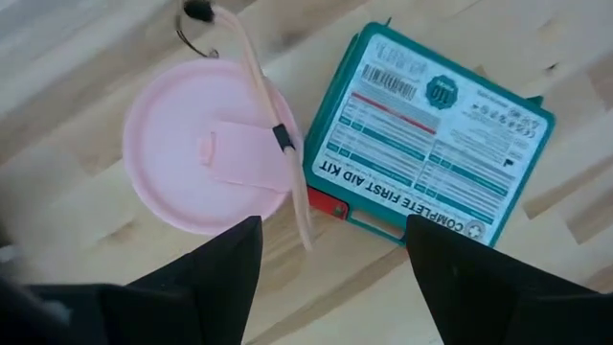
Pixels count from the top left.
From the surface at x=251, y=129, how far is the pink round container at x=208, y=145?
2.3 cm.
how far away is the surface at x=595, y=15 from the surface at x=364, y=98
21.7 cm.
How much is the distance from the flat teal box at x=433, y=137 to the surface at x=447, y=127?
1.1 cm.
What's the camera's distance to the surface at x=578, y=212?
26.3 cm.
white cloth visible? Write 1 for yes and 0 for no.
0
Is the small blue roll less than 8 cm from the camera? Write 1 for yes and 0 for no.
No small blue roll visible.
